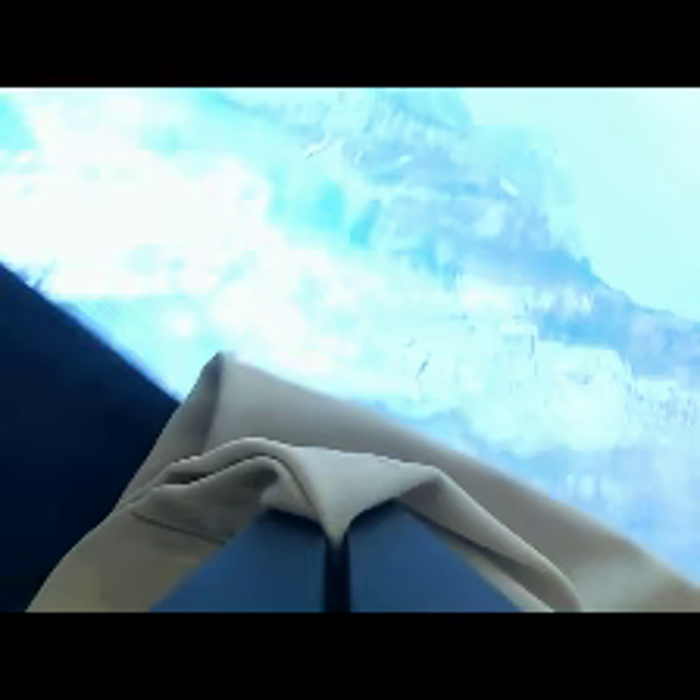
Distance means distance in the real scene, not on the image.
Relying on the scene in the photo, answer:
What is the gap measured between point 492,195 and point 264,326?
126mm

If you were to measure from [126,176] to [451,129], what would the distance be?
149 millimetres

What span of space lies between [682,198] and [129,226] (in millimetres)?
270

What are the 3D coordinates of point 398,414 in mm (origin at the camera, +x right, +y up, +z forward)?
(30, -22, 313)

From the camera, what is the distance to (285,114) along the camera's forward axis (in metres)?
0.323

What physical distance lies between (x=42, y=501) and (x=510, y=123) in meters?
0.264

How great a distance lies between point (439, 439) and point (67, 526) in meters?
0.151

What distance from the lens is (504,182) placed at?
0.349m

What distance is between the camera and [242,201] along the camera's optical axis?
311mm

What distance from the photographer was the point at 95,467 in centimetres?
27.5

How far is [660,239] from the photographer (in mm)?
368

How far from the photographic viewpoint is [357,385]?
1.022 feet

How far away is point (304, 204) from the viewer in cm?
31.9

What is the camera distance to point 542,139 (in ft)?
1.177

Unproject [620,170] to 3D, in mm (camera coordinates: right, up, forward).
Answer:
(144, 94, 369)

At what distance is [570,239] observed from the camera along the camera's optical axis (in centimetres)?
35.4

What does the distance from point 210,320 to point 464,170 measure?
0.138m

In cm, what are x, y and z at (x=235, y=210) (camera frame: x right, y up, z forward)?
(-3.7, 6.2, 31.0)
